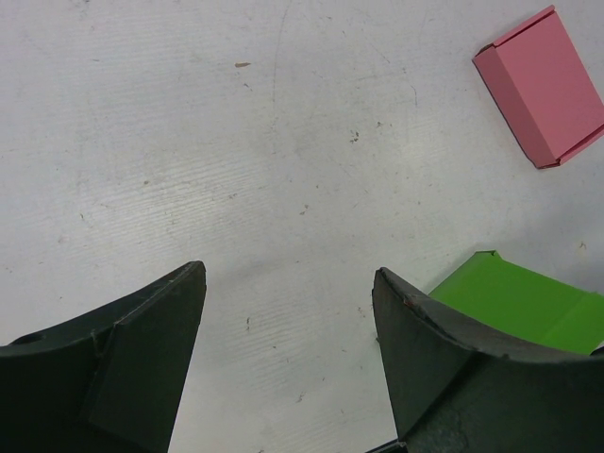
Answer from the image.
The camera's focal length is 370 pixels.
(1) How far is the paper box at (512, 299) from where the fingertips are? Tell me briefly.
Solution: The fingertips are 8.6 inches from the paper box at (512, 299).
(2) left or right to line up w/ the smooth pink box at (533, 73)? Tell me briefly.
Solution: Right, as far as I can tell.
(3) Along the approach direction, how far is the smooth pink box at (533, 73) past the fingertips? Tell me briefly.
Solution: The smooth pink box at (533, 73) is 9.7 inches ahead.
